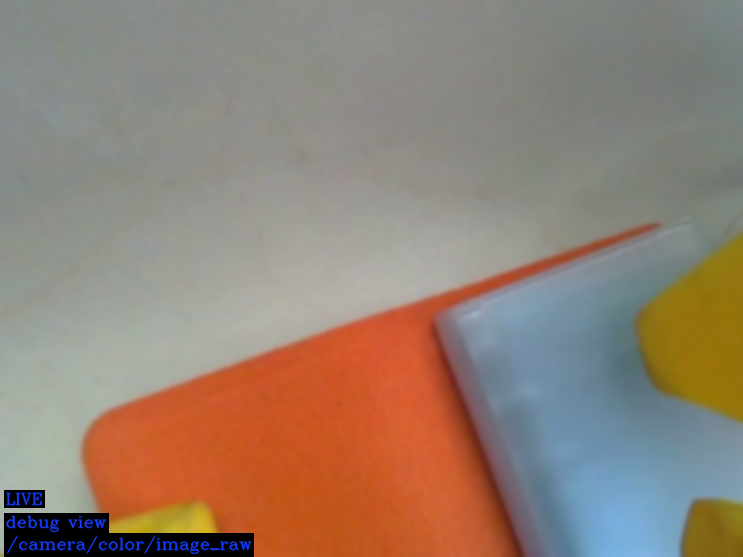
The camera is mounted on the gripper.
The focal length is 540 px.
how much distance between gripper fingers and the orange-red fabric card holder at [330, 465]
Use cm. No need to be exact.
That's about 3 cm.

